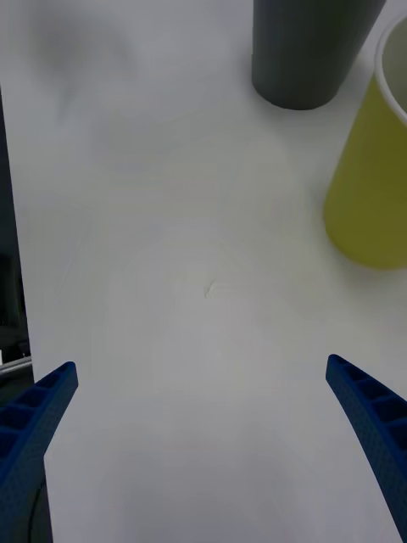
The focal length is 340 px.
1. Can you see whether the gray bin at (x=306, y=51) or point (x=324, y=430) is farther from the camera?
gray bin at (x=306, y=51)
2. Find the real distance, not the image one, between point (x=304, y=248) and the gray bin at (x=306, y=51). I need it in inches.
10.6
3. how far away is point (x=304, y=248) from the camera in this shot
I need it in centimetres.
46.2
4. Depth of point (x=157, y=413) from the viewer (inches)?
14.8
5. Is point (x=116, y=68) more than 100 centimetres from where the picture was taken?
nope
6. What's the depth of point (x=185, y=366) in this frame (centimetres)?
39.8
